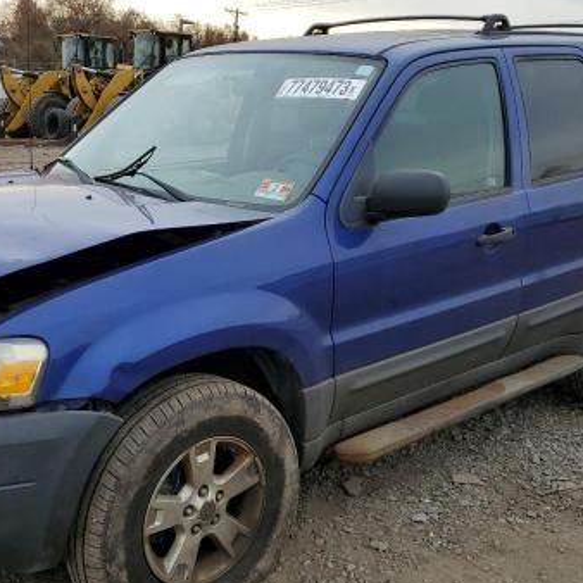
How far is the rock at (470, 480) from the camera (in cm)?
391.2
